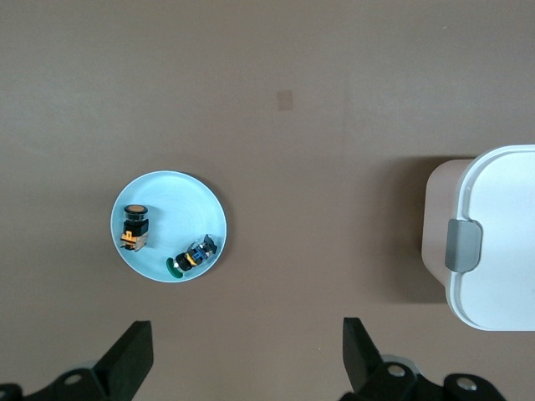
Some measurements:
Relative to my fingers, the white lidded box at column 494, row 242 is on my right.
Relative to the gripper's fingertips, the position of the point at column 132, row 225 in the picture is higher.
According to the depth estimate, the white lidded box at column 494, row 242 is 38 centimetres from the camera.
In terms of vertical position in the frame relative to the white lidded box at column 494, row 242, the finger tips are further down.
